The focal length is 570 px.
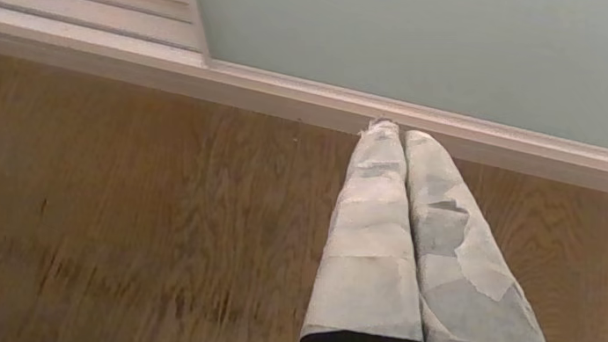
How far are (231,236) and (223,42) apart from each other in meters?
0.25

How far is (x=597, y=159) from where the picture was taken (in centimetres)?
71.6

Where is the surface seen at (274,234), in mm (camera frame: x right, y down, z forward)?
(-37, 84, 752)

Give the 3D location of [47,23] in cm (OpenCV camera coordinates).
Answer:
(-33.9, -19.6, 78.1)

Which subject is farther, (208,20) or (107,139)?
(107,139)

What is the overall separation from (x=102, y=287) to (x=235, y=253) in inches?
6.57

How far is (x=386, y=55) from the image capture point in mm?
653

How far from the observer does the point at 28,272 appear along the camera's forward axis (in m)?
0.73

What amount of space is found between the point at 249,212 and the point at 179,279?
0.12 m

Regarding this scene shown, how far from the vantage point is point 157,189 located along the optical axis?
2.533ft

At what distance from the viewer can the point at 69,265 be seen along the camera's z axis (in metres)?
0.73

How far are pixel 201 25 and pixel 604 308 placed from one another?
632 millimetres

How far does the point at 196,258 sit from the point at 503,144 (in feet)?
1.41

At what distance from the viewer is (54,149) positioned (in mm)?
790

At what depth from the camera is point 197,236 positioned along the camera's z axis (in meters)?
0.75

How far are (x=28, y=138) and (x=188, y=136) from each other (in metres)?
0.21

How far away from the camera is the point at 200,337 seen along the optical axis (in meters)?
0.70

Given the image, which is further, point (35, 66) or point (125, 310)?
point (35, 66)

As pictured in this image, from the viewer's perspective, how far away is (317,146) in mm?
803

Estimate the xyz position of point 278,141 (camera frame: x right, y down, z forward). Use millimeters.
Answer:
(-34, -42, 805)
